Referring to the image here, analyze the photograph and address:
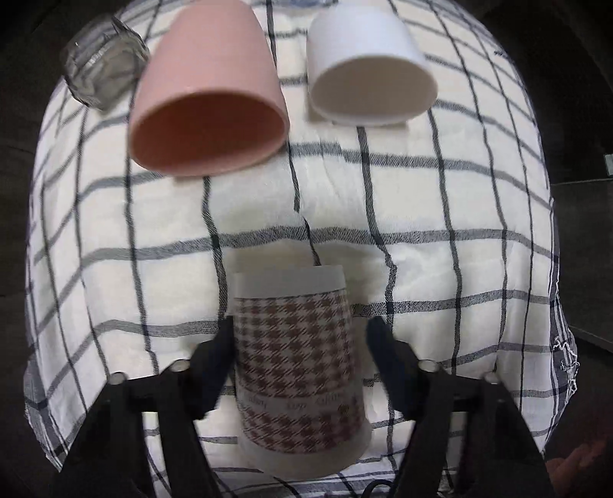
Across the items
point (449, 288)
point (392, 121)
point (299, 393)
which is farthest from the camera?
point (449, 288)

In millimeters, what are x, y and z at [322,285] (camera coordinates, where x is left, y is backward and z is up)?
(-7, -95, -10)

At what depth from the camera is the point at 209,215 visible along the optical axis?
12.7 centimetres

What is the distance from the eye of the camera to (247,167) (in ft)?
0.41

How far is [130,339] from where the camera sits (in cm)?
13.0

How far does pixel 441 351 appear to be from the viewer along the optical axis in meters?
0.15

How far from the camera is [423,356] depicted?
0.476 ft

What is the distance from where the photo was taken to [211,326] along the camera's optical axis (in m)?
0.13

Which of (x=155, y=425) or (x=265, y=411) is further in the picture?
(x=155, y=425)

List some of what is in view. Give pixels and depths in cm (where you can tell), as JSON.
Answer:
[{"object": "white cup", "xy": [367, 72], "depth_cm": 7.5}, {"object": "clear glass", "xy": [103, 64]}, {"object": "houndstooth-patterned cup", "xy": [299, 372], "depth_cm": 8.3}, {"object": "pink cup", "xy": [207, 88], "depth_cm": 5.5}, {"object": "checked cloth", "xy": [440, 268], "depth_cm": 13.9}]

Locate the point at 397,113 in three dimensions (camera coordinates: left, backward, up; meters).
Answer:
(-0.054, -0.108, 0.084)

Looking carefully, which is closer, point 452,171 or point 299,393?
point 299,393

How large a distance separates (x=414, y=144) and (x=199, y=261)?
0.15m

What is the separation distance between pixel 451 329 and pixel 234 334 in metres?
0.15

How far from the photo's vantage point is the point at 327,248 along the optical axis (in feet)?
0.43

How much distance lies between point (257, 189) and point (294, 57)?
0.10 m

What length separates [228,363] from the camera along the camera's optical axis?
0.09m

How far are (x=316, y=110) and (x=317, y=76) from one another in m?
0.03
